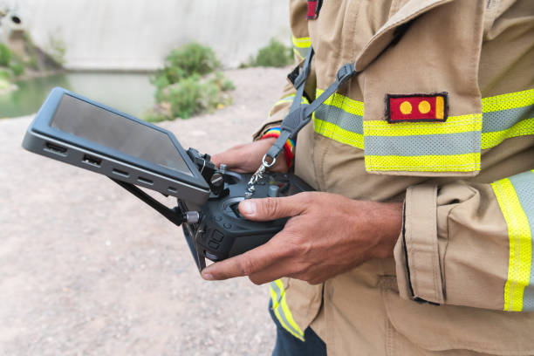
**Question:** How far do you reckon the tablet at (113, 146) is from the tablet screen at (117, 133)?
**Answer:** Estimated: 2.0 cm.

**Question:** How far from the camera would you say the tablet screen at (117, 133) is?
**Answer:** 42.0 cm from the camera.

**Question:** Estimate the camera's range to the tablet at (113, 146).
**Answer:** Approximately 40.4 cm.

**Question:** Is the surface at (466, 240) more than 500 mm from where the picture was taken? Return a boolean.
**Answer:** false

